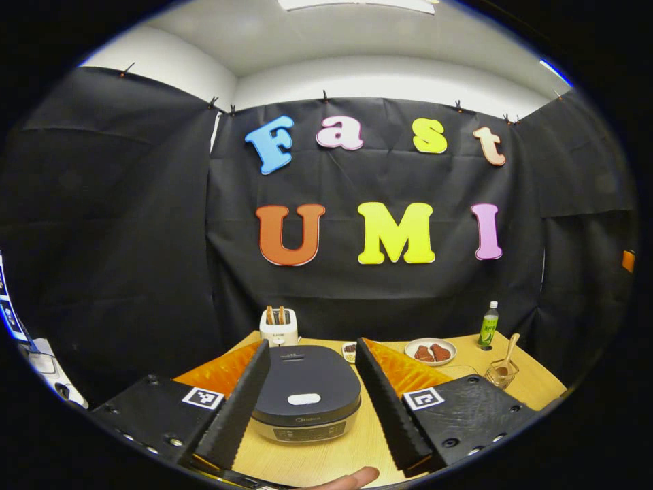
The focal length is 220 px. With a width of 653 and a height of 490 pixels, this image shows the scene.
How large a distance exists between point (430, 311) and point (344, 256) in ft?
1.625

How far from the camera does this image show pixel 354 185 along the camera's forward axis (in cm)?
93.0

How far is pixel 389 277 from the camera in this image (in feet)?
2.943

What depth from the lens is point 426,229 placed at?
0.892 meters

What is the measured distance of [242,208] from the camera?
0.949 metres

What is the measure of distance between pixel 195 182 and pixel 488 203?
55.61 inches

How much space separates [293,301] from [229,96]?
5.242 ft

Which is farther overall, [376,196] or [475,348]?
[376,196]

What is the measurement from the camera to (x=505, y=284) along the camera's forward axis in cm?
80.1

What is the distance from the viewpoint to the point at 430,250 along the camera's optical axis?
34.72 inches

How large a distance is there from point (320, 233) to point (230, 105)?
107.0 cm

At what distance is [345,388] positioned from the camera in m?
0.273

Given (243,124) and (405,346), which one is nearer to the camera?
(405,346)

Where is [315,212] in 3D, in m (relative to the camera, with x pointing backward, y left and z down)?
(-0.939, 0.049, -0.161)

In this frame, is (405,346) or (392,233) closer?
(405,346)

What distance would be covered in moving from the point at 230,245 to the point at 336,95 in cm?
109.4

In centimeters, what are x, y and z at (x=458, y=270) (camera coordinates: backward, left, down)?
(-84.8, -60.3, 12.9)

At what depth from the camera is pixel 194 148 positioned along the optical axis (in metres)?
0.812

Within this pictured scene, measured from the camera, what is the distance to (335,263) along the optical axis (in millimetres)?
922

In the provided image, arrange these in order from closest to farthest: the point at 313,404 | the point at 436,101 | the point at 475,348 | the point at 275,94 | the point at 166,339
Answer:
the point at 313,404
the point at 475,348
the point at 166,339
the point at 436,101
the point at 275,94

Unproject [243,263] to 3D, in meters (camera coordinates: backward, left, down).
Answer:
(-0.932, 0.380, 0.093)

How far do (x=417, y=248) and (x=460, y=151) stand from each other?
636 mm

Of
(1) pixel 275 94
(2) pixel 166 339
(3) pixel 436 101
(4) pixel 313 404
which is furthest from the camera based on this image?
(1) pixel 275 94
